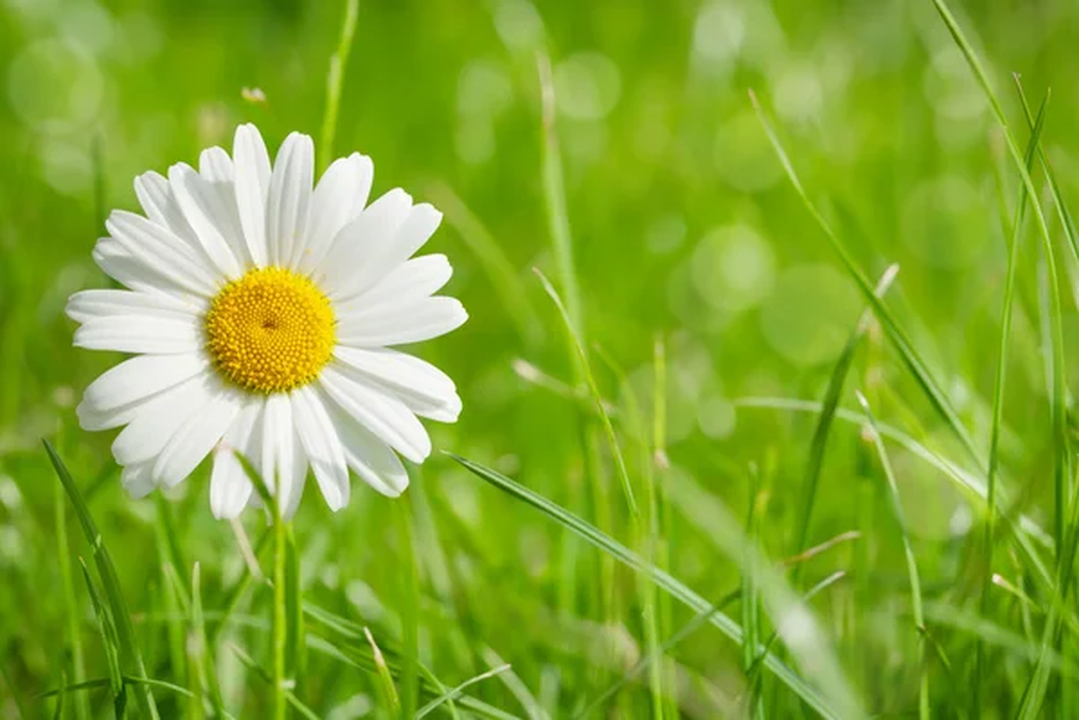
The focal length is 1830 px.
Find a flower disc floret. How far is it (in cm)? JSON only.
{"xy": [270, 330], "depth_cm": 22.3}
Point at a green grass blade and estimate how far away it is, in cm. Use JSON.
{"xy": [873, 301], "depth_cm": 25.0}
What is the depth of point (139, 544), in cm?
32.1
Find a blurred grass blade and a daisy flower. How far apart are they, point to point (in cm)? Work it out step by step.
Blurred grass blade: at (997, 407), depth ≈ 24.2 cm
Daisy flower: at (268, 326), depth ≈ 22.3 cm
Gap across the image ≈ 9.4 cm
Depth gap = 24.2 − 22.3 = 1.9 cm
Distance = √(gap across the image² + depth gap²) = √(9.4² + 1.9²) = 9.6 cm
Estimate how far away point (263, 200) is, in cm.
22.6
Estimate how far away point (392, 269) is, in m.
0.225
